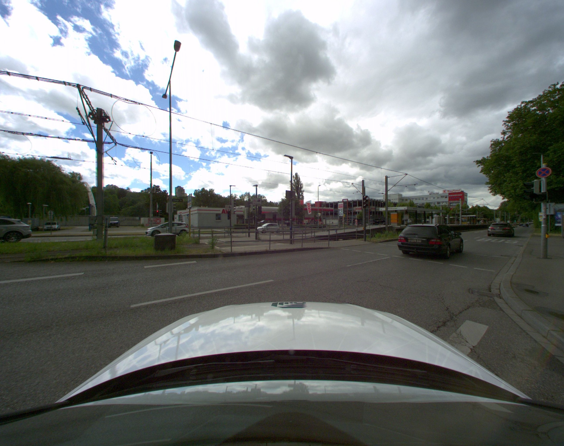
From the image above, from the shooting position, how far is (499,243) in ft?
50.7

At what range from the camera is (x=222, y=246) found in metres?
11.4

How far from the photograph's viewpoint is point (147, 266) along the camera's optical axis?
6.78 m

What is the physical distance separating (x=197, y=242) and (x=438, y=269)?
1247 cm

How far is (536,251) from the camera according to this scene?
10044mm

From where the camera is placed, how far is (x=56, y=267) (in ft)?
21.3

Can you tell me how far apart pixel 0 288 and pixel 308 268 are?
738 cm

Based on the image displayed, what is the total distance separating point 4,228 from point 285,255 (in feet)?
63.0

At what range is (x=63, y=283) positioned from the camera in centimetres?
499

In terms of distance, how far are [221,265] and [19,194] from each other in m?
59.2

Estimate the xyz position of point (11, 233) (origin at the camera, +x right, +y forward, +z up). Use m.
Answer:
(-18.38, 14.12, -0.75)

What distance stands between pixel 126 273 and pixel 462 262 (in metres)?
11.4

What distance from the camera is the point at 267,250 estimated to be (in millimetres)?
9717

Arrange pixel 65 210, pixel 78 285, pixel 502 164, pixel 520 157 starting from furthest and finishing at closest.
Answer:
pixel 65 210, pixel 502 164, pixel 520 157, pixel 78 285

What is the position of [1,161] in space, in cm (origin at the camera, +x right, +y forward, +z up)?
(-4894, 3631, 1018)

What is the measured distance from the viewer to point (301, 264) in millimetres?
7369

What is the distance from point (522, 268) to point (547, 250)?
6.01m

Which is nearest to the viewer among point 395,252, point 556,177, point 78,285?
point 78,285

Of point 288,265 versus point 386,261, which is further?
point 386,261

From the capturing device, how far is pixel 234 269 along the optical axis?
21.4 feet

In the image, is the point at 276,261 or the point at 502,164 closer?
the point at 276,261

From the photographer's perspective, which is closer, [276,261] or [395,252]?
[276,261]

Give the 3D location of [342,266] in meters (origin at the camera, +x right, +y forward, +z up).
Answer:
(1.90, 7.09, -1.50)
